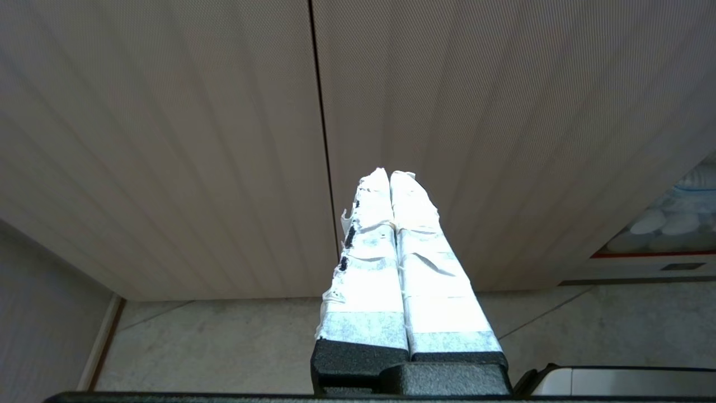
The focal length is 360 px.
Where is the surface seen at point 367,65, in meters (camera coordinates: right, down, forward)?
(0.006, -0.109, 0.281)

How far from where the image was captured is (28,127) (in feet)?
1.08

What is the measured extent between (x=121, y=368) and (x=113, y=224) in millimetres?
372

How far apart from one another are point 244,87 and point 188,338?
59.4 centimetres

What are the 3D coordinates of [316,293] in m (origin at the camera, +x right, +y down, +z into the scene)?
(-0.080, 0.161, 0.681)

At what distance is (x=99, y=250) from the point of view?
53.0 centimetres

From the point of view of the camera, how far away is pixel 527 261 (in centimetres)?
60.0

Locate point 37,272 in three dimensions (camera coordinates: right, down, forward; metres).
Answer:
(-0.500, 0.102, 0.557)

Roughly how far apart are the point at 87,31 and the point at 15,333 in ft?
1.68

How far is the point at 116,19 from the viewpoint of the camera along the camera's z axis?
247 mm

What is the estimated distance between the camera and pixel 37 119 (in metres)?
0.32

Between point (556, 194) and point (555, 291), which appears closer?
point (556, 194)

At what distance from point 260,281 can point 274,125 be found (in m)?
0.37

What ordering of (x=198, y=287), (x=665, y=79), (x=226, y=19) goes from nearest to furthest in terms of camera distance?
(x=226, y=19) < (x=665, y=79) < (x=198, y=287)

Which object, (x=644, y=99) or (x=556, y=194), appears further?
(x=556, y=194)

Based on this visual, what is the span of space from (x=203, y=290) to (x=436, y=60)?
574 mm

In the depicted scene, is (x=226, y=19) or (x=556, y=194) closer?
(x=226, y=19)

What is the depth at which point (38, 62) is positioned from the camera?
27.4 centimetres

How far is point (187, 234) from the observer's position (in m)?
0.49

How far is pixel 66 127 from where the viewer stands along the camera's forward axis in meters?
0.33

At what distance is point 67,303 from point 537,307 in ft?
2.86

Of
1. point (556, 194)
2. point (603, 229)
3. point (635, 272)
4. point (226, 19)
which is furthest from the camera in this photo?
point (635, 272)

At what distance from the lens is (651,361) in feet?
2.23
